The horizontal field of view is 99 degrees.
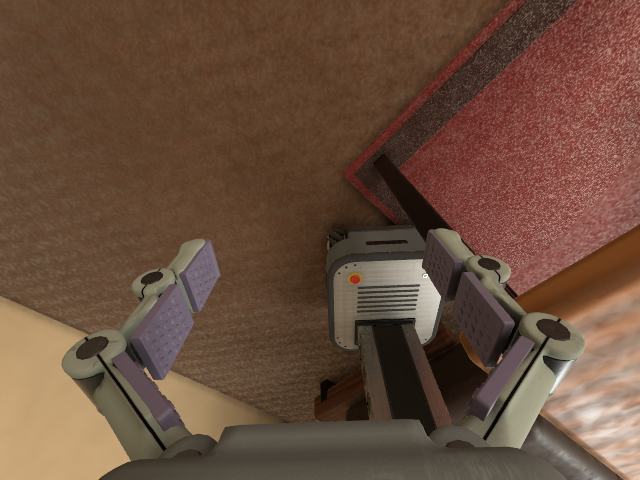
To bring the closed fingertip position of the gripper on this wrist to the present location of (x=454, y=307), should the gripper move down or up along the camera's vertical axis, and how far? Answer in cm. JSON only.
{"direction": "down", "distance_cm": 2.1}

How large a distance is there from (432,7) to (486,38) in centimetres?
17.5

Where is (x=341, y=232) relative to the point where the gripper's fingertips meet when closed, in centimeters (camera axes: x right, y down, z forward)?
(8.0, -3.4, 87.1)

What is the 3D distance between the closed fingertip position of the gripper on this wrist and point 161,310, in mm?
74

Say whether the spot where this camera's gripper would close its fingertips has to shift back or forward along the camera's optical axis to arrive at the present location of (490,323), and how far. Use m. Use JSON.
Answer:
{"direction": "back", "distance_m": 0.052}

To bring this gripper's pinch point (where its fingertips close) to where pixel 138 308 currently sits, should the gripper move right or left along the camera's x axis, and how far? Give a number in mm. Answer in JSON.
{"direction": "left", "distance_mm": 63}

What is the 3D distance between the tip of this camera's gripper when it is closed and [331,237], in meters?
0.894

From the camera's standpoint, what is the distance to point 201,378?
1577mm

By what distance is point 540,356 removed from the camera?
0.072 metres

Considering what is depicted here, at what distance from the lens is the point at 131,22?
2.450 ft

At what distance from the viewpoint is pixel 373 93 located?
0.841 meters

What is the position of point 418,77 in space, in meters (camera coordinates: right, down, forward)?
(0.297, -0.490, 0.821)

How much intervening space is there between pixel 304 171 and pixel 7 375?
4.747 feet

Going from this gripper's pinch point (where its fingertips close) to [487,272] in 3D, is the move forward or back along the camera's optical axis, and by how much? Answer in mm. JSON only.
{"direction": "back", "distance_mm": 39}

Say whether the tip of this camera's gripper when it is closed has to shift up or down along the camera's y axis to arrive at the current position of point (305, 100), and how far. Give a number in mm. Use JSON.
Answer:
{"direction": "up", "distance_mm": 441}

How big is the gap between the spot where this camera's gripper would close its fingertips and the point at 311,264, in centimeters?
103.6

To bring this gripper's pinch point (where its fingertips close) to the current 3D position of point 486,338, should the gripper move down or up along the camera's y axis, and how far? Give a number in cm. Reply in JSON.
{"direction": "down", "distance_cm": 2.6}

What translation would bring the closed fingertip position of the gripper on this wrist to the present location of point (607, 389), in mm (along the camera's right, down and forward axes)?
(322, 161, 165)

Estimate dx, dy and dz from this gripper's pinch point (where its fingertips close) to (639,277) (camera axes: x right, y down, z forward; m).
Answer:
(0.264, 0.025, 0.085)

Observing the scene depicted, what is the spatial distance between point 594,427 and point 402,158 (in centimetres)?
77.3
